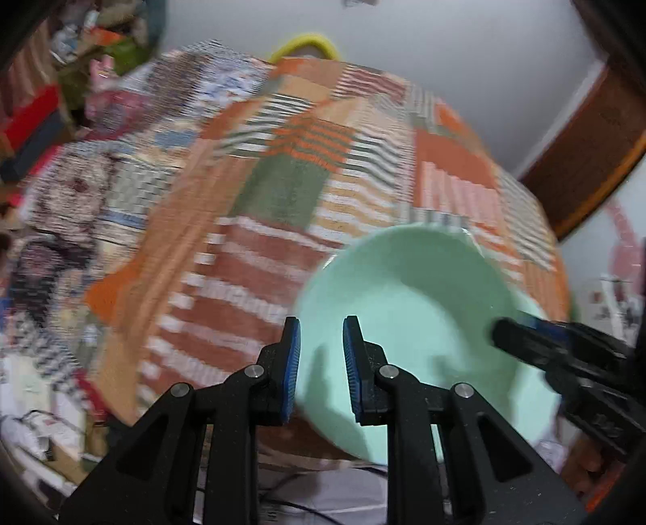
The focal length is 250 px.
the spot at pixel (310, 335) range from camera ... 125 mm
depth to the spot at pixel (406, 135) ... 376 mm
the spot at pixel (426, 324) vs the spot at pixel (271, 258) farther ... The spot at pixel (271, 258)
